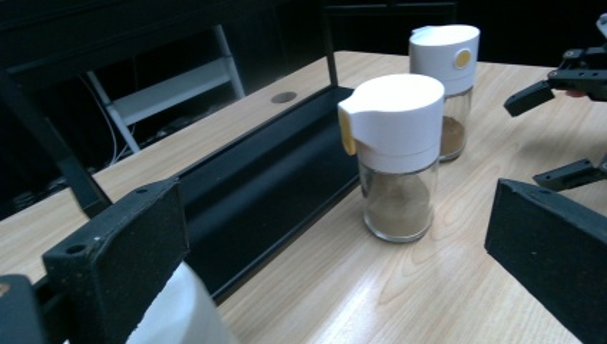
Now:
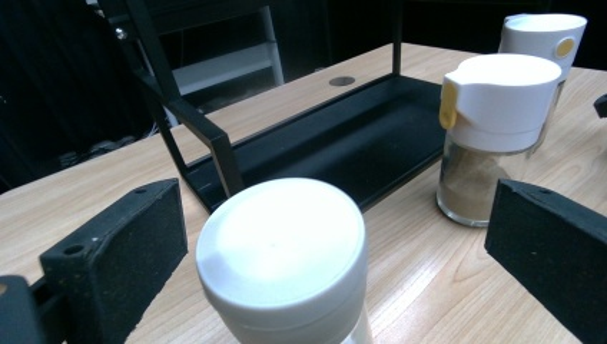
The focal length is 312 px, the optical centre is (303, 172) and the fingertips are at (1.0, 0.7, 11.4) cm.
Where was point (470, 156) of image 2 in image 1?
[381, 178]
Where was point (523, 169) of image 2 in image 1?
[434, 182]
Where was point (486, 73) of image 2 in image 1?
[376, 99]
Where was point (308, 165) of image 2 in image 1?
[245, 193]
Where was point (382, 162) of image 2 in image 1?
[315, 183]
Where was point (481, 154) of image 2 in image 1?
[389, 175]
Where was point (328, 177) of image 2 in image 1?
[263, 204]
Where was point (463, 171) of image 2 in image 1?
[377, 192]
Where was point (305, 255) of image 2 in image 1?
out of view
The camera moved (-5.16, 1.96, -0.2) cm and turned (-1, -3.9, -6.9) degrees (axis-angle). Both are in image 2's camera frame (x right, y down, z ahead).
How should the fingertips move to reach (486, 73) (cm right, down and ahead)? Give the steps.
In image 1: (376, 99)
Lens distortion: small
With the camera's turn undone = (376, 99) rotated by (1, 3.9, 6.9) degrees = (408, 103)
Disparity in x = 408 − 486 = -78 px
Pixels from centre = 408 − 303 = 105 px
Depth = (focal length × move right − pixels from centre × move ahead) / disparity = (312 × (-5.16) − 105 × (-0.2)) / (-78) = (-1609.92 − (-21)) / (-78) = -1588.92 / (-78) = 20.4 cm
Right of the camera = (x − centre x) × depth / focal length = (486 − 303) × 20.4 / 312 = 12.0 cm
Down from the camera = (y − centre y) × depth / focal length = (73 − 172) × 20.4 / 312 = -6.5 cm
From the fingertips = (right, down, depth) − fingertips = (12.0, -6.5, 20.4) − (1.0, 0.7, 11.4) = (11.0, -7.2, 9.0) cm
If I closed now, would that point be between the fingertips? no
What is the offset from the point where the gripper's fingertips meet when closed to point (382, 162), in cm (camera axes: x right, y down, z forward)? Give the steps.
In image 1: (315, 183)
Lens distortion: small
With the camera's turn undone = (315, 183) rotated by (1, 3.9, 6.9) degrees = (335, 180)
Disparity in x = 335 − 382 = -47 px
Pixels from centre = 335 − 303 = 32 px
Depth = (focal length × move right − pixels from centre × move ahead) / disparity = (312 × (-5.16) − 32 × (-0.2)) / (-47) = (-1609.92 − (-6.4)) / (-47) = -1603.52 / (-47) = 34.1 cm
Right of the camera = (x − centre x) × depth / focal length = (382 − 303) × 34.1 / 312 = 8.6 cm
Down from the camera = (y − centre y) × depth / focal length = (162 − 172) × 34.1 / 312 = -1.1 cm
From the fingertips = (right, down, depth) − fingertips = (8.6, -1.1, 34.1) − (1.0, 0.7, 11.4) = (7.6, -1.8, 22.7) cm
If I closed now, would that point be between the fingertips? no
